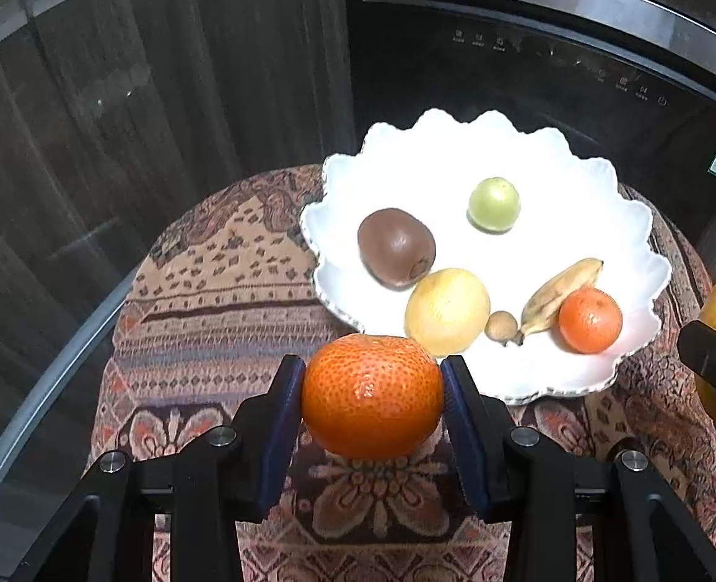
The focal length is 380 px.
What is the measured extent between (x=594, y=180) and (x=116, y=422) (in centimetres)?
46.2

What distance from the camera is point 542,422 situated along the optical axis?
0.23 m

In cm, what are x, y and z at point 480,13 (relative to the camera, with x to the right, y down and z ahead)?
(14.8, -33.6, 35.8)

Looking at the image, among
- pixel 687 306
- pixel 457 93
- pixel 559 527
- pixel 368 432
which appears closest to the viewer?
pixel 559 527

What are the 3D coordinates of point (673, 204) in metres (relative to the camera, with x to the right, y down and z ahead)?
(0.434, -0.113, 0.382)

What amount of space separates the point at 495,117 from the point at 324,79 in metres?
0.34

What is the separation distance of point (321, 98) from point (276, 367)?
0.47 metres

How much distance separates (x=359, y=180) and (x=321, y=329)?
0.422 ft

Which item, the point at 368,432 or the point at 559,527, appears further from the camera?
the point at 368,432

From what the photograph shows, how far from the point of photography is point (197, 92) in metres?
0.37

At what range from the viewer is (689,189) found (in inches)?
13.87

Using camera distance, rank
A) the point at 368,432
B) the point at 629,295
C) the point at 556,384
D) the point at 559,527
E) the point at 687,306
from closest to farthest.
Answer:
the point at 559,527 → the point at 368,432 → the point at 556,384 → the point at 629,295 → the point at 687,306

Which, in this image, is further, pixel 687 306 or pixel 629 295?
pixel 687 306

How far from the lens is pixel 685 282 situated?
0.918ft

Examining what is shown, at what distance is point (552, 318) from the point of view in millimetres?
253

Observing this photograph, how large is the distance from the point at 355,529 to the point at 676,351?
29.6cm

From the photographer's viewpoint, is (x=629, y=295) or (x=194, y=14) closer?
(x=629, y=295)

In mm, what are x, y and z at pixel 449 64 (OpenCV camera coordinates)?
(121, -304, 438)

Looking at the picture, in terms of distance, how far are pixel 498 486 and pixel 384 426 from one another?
38 millimetres

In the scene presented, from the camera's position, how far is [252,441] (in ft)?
0.26

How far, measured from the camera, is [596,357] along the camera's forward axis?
221mm

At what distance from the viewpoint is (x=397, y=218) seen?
10.88 inches

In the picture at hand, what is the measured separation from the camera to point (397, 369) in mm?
103
